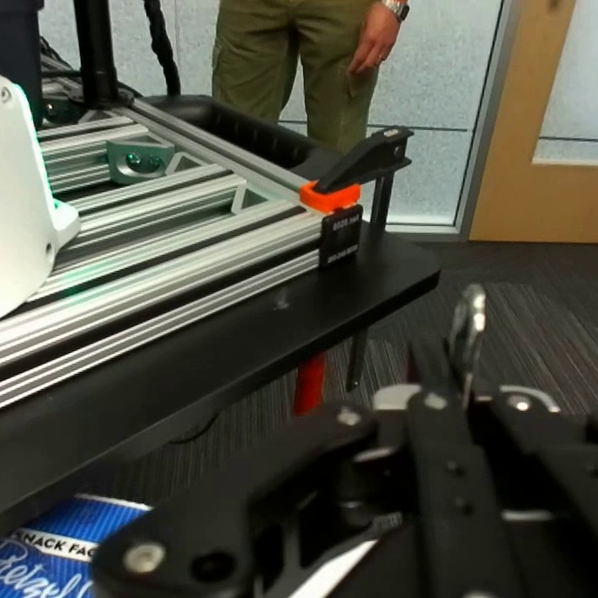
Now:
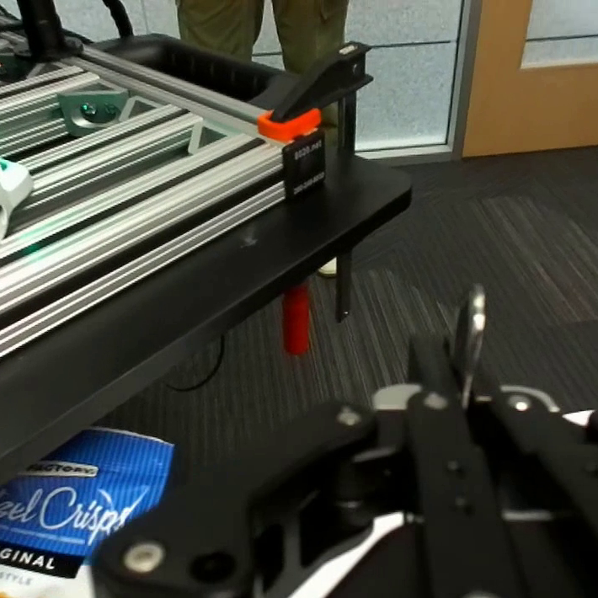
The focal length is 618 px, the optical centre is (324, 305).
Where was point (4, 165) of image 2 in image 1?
[56, 205]
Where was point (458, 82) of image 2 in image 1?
[471, 168]
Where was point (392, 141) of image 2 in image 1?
[401, 217]
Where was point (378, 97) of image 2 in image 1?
hidden
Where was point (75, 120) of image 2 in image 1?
[120, 167]
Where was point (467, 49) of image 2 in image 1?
[483, 139]
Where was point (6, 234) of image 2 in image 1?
[51, 272]
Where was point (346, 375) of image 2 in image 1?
hidden
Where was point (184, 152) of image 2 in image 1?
[226, 210]
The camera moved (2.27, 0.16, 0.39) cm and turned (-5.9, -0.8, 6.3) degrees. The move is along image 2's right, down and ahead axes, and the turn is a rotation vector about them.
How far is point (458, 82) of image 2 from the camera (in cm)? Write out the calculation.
In image 1: (471, 168)
Lens distortion: small
Corrected for the turn = (471, 168) rotated by (5.9, 0.8, -6.3) degrees = (465, 82)
Shift in x = 465 - 458 = 7 px, too small to triangulate
Depth by eye ≈ 214.6 cm
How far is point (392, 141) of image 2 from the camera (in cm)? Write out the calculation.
In image 1: (401, 217)
Lens distortion: small
Corrected for the turn = (401, 217) rotated by (5.9, 0.8, -6.3) degrees = (398, 142)
Shift in x = 398 - 392 = 6 px, too small to triangulate
Depth by eye ≈ 230.8 cm
